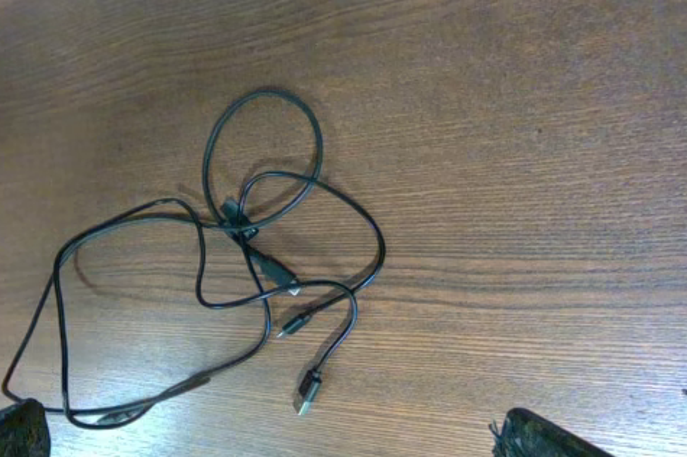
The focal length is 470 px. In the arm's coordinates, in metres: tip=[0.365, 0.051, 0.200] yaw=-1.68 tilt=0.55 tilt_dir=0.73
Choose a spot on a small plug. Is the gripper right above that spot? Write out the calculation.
Small plug: pixel (308, 388)
Where the gripper would land: (425, 291)
Offset right in the picture ≈ -0.073 m
Offset up in the picture ≈ -0.069 m
Picture right, in the arm's axes = (cos(yaw), sin(yaw)) = (cos(-1.68), sin(-1.68)) = (-0.109, -0.994)
Picture up, in the arm's axes = (-sin(yaw), cos(yaw)) = (0.994, -0.109)
Move = offset right × picture right + offset up × picture up = -0.073 × (-0.109, -0.994) + (-0.069) × (0.994, -0.109) = (-0.061, 0.080) m
Goal = tip + move = (0.365, 0.051) + (-0.061, 0.080) = (0.304, 0.131) m
Length of the move = √((-0.061)² + 0.080²) = 0.101 m
Lined up (within 0.02 m)? 0.101 ≥ 0.02, so no
